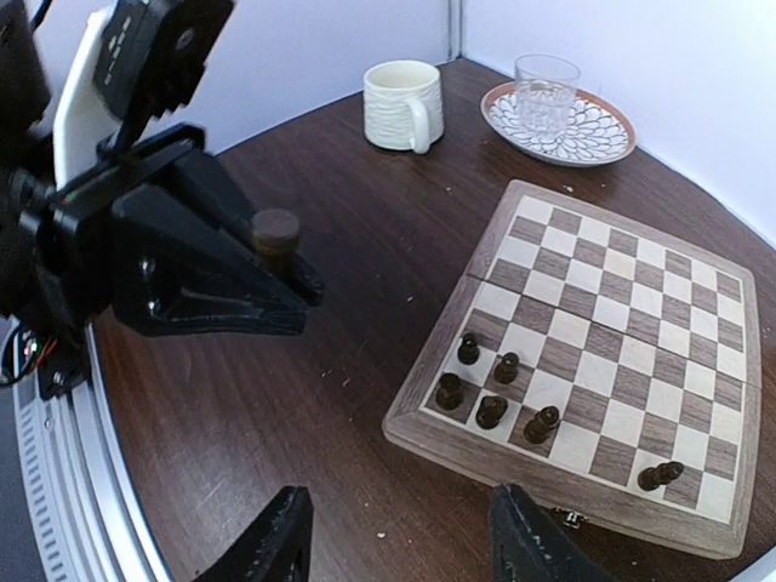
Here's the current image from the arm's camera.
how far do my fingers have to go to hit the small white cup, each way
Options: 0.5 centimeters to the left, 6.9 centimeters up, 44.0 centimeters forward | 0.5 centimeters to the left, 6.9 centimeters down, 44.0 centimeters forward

0.5 centimeters to the left, 6.9 centimeters up, 44.0 centimeters forward

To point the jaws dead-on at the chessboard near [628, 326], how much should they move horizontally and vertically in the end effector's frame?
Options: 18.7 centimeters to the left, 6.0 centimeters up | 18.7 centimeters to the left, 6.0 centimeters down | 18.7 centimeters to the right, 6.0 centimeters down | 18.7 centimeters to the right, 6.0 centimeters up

18.7 centimeters to the right, 6.0 centimeters down

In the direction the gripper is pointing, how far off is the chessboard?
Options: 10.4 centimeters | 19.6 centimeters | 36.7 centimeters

19.6 centimeters

